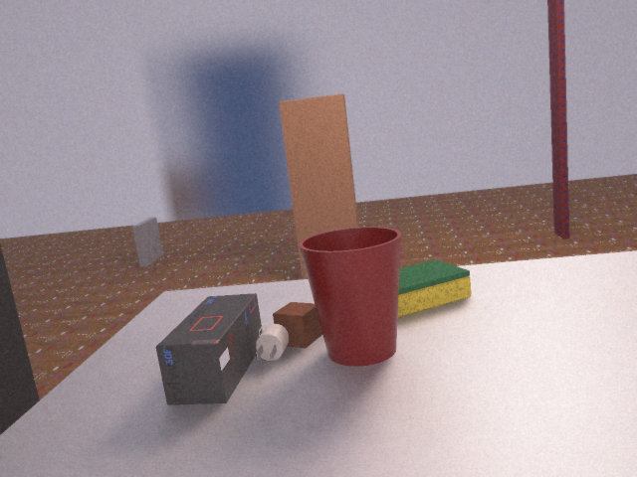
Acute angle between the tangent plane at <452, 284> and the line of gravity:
2°
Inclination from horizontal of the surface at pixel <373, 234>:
83°
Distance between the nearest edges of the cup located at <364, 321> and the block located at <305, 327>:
19 mm
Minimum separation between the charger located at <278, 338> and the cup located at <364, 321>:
36 mm
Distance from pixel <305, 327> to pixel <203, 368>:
118 mm
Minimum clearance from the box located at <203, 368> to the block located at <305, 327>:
15 mm
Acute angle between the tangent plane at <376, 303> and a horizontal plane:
83°
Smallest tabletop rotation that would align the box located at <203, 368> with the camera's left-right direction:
81°
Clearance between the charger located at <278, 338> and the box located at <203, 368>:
5 mm
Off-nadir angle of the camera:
77°
